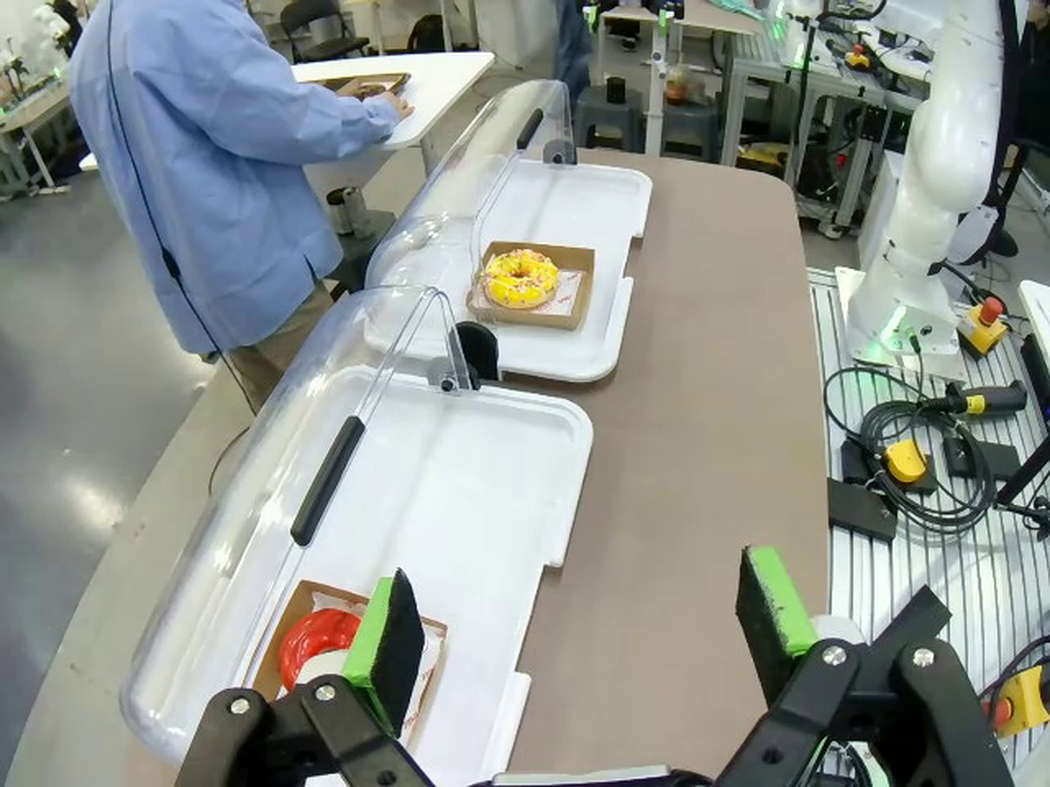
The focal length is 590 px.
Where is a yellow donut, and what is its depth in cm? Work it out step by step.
Pixel: (519, 277)
Edge pixels: (484, 279), (556, 279)
Size in the image = 556 - 484 = 72 px
Actual size ≈ 9.0 cm
Depth = focal length · actual size / size in the image = 590 · 9.0 / 72 = 73.8 cm
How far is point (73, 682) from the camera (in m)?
1.192
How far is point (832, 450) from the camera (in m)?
0.750
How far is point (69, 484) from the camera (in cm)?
166.0
